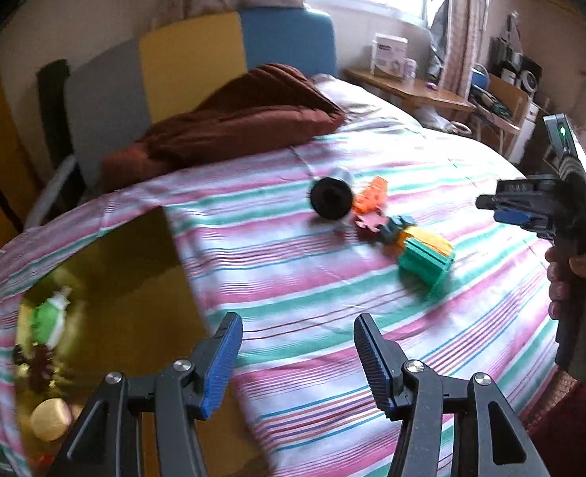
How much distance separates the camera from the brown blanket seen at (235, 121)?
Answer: Close to 0.390 metres.
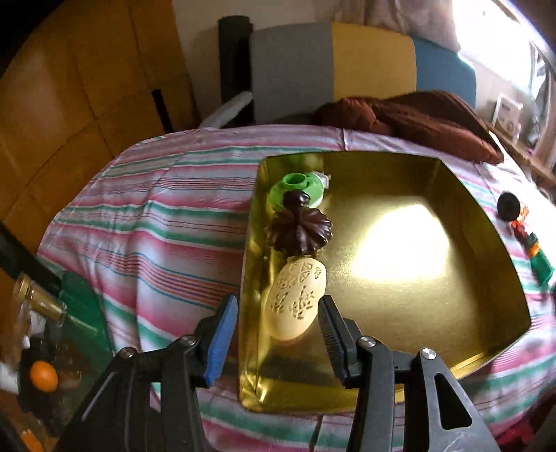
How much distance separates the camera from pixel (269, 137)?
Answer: Close to 0.412 metres.
